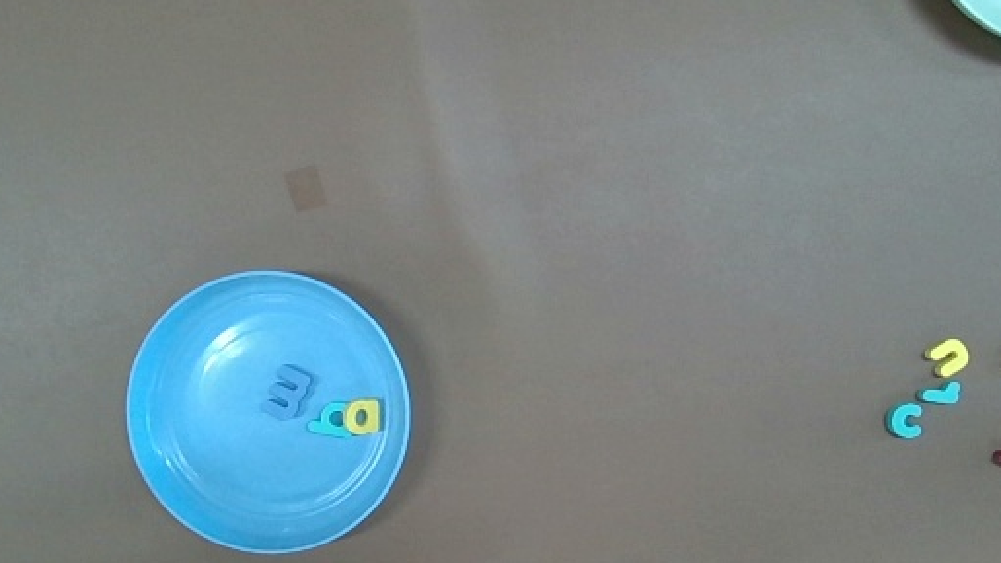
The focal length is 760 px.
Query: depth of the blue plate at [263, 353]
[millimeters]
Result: 538 millimeters.
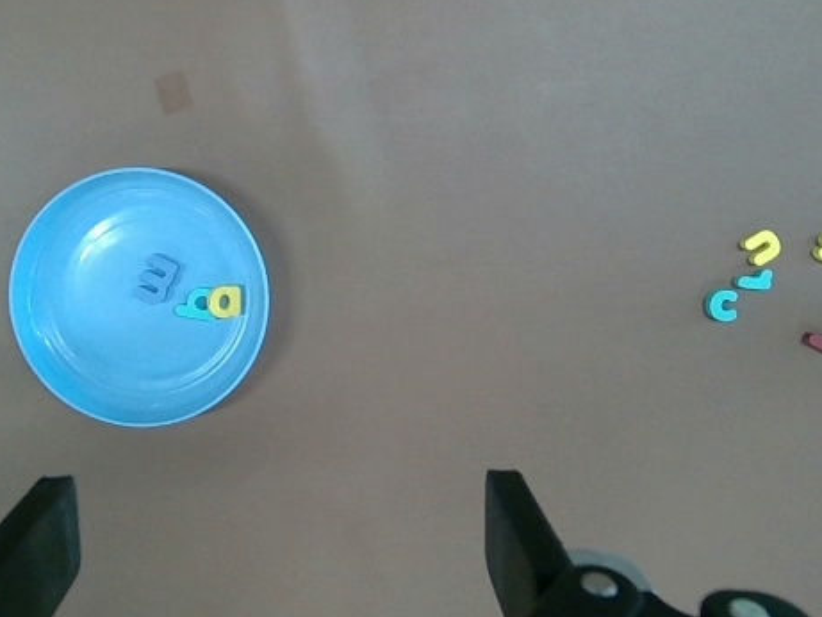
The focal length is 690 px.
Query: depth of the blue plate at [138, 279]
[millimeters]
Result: 540 millimeters.
